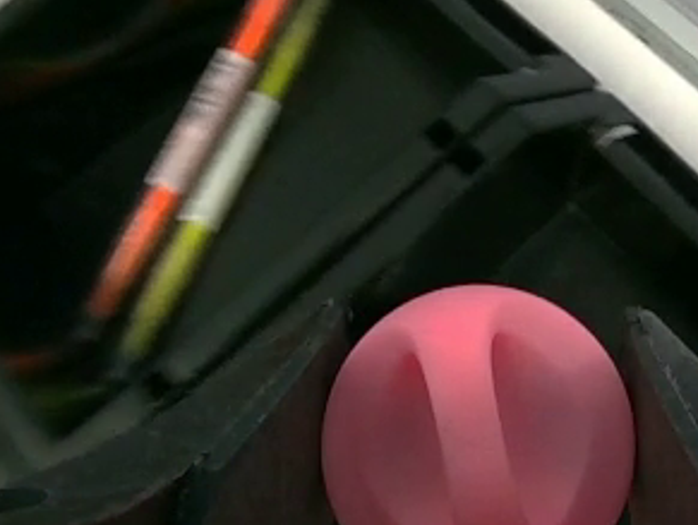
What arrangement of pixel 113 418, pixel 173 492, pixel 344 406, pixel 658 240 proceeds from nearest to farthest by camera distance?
1. pixel 173 492
2. pixel 344 406
3. pixel 113 418
4. pixel 658 240

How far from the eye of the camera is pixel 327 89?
12.95 inches

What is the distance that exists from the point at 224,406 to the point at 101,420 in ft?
0.427

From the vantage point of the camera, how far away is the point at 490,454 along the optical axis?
4.47 inches

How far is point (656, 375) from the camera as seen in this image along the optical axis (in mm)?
111

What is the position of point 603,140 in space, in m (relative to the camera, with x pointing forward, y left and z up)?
(0.251, -0.070, 0.034)

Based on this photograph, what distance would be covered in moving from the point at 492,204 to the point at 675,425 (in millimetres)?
160

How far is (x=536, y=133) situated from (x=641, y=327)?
10.8cm

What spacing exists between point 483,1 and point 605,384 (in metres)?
0.173

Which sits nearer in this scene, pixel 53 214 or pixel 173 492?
pixel 173 492

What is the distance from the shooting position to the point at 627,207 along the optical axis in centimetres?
26.3

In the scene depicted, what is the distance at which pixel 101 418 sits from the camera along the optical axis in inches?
9.07

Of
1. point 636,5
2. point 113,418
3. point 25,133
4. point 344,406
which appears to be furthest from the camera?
point 636,5

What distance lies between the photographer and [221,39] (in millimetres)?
331

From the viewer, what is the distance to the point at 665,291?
0.282 metres

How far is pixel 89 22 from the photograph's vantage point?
288 mm

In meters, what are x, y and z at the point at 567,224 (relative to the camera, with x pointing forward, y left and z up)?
(0.298, -0.071, 0.012)

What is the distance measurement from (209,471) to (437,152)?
0.154 m

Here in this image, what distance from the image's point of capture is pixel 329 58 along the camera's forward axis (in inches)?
13.07

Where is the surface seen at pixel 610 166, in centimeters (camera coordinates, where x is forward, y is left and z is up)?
(25.3, -7.2, 2.7)

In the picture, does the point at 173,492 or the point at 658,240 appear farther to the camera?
the point at 658,240

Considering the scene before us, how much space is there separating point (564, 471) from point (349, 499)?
0.092 feet

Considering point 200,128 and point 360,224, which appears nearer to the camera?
point 360,224
